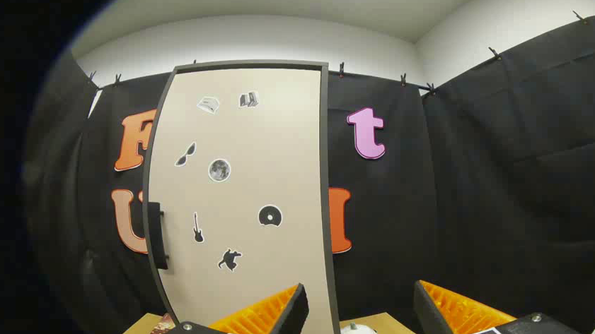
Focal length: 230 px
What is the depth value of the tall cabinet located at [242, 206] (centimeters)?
42.4
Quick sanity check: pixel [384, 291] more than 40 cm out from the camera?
Yes
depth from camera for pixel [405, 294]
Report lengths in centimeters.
89.0
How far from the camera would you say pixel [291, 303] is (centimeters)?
11.6
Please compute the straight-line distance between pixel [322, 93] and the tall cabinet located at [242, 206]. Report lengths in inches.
12.6
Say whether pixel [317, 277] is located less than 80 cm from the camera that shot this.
Yes
